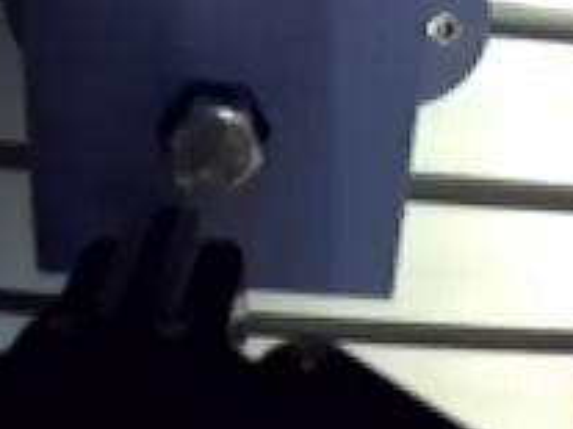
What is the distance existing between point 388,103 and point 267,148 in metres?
0.02

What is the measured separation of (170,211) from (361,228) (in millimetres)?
48

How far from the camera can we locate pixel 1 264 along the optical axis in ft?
0.99

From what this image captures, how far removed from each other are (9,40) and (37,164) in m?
0.07

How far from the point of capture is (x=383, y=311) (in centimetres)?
30.5

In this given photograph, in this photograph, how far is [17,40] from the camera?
0.835ft

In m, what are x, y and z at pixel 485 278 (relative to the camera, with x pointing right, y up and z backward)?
(0.056, -0.018, -0.299)

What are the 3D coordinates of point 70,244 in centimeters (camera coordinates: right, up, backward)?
(-4.4, -0.6, -21.5)

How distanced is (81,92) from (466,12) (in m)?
0.10

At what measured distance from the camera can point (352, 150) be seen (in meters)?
0.20

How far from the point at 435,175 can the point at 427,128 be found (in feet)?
0.06

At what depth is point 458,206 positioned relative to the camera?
0.29 meters

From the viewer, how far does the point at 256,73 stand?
19.3 centimetres

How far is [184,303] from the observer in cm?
15.2

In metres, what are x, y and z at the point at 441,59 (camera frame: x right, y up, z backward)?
(0.037, 0.037, -0.250)

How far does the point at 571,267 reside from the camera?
295 millimetres

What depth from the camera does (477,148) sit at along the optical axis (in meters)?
0.28
